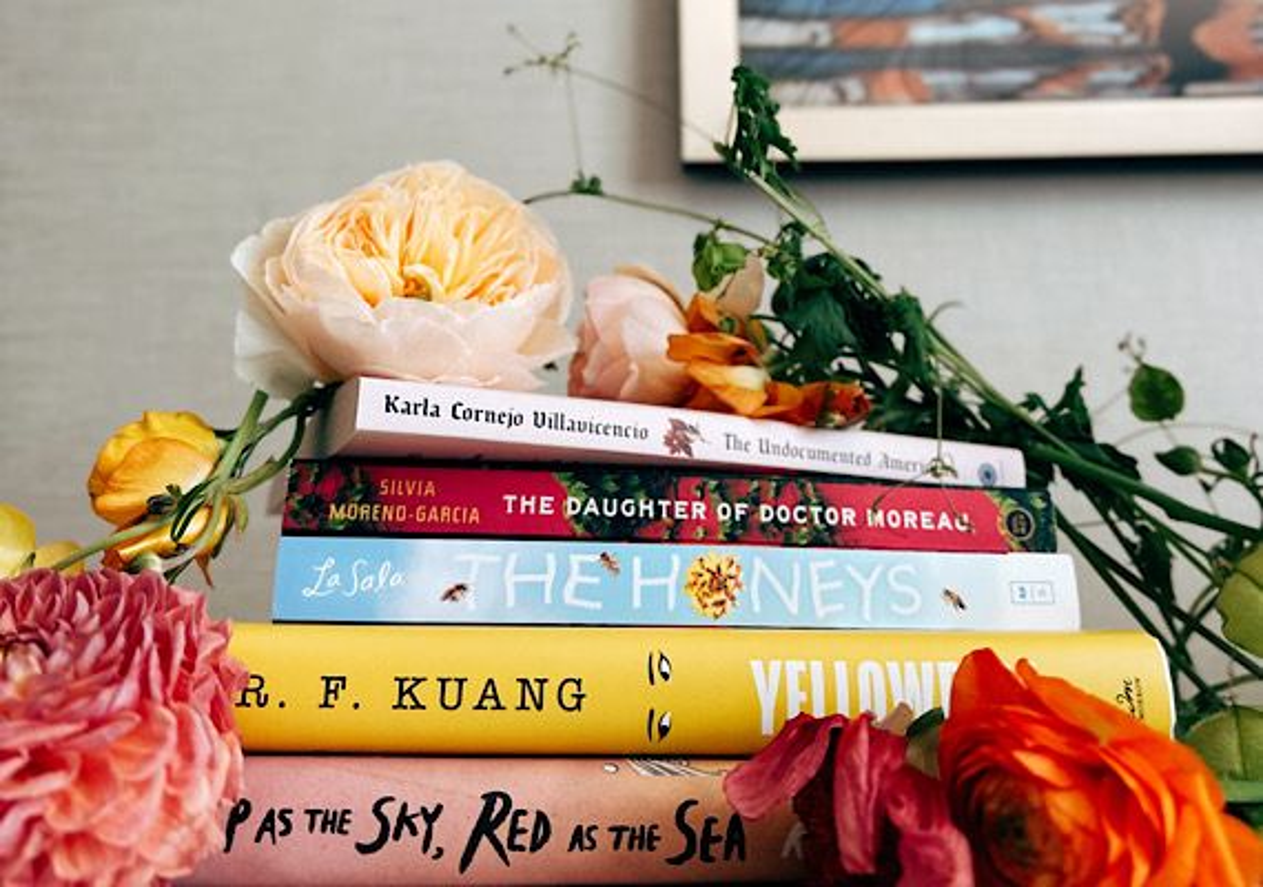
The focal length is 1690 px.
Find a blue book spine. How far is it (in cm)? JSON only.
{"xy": [665, 584], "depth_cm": 43.8}
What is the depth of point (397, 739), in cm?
40.9
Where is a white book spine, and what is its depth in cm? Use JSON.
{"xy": [630, 437], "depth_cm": 45.2}
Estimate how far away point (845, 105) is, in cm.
63.4
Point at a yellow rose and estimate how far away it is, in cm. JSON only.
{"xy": [402, 287], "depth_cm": 46.7}
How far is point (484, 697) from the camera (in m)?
0.410
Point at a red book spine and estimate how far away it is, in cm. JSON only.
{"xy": [656, 506], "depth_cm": 45.0}
